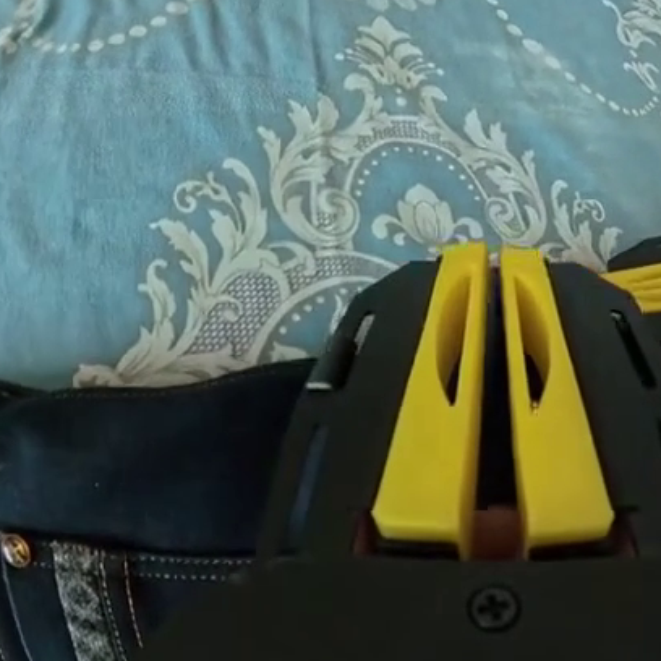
How far does the surface at (337, 162) lie from the point of view of this shot?
Answer:
The camera is 24.3 centimeters from the surface at (337, 162).
From where this photo was taken, how far away is the surface at (507, 206)?
Answer:
24.9 centimeters from the camera.
camera to the surface at (371, 159) distance pls
Answer:
It's 24.6 centimeters away.
Check if the surface at (98, 311) is closer to camera than the surface at (345, 72). Yes or no?
Answer:
Yes.
From where this photo was taken, how far away is the surface at (506, 21)?
Answer:
Looks like 29.1 centimeters.
How far is the surface at (248, 281) from me, looking through this camera?
Answer:
The depth is 22.2 centimeters.
How far is the surface at (98, 311) to the surface at (507, 206)?
Answer:
Roughly 22.8 centimeters in a straight line.
Please give distance of the surface at (371, 159) from the surface at (345, 72).
Answer:
Close to 6.7 centimeters.
